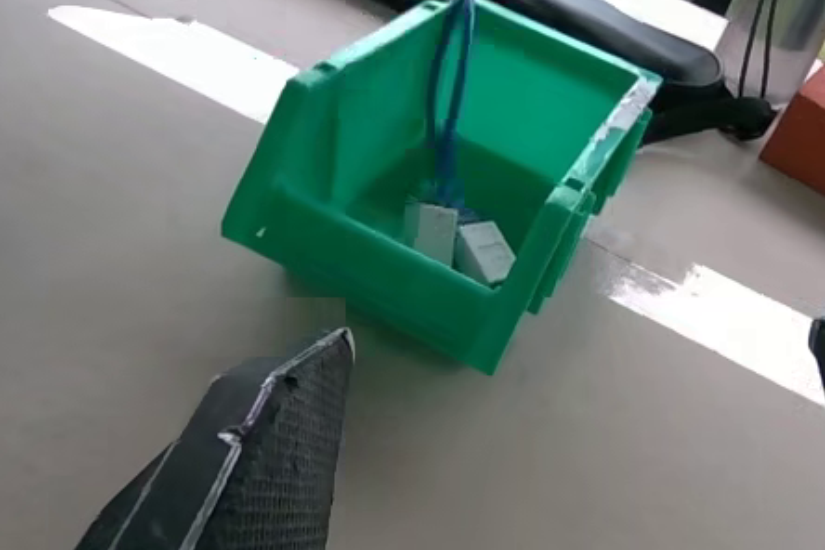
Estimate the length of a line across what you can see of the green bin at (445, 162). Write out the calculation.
True span ≈ 12.7 cm
Opposite edges: (286, 84), (581, 229)
Span in the image = sqrt((581 - 286)^2 + (229 - 84)^2) = 329 px
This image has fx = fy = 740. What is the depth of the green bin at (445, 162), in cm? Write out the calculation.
Distance = focal length * true span / span in the image = 740 * 12.7 / 329 = 28.6 cm
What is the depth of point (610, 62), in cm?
38.3
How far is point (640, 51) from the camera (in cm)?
54.2
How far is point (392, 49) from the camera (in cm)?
30.5
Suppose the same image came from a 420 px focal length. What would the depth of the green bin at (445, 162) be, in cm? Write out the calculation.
Distance = focal length * true span / span in the image = 420 * 12.7 / 329 = 16.2 cm
